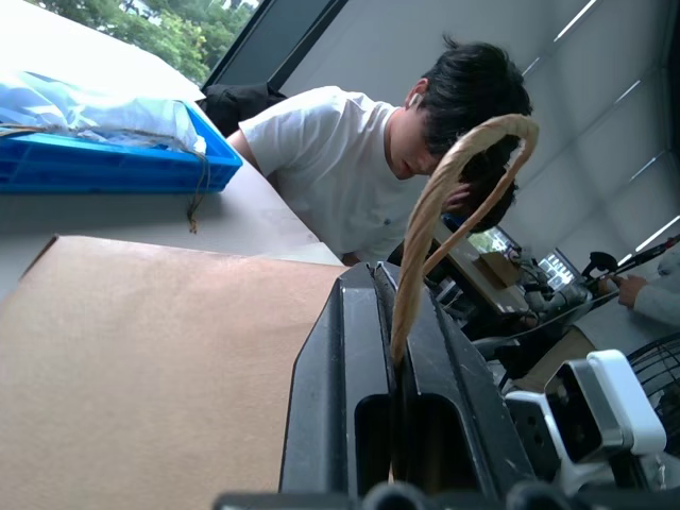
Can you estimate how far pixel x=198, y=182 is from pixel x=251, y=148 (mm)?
346 millimeters
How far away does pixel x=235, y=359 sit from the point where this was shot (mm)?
155 millimeters
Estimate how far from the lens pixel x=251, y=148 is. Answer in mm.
832 millimeters
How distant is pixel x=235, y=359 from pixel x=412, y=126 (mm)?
718 millimeters
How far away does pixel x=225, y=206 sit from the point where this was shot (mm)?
566 millimeters
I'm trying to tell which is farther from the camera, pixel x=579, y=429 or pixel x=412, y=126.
pixel x=412, y=126
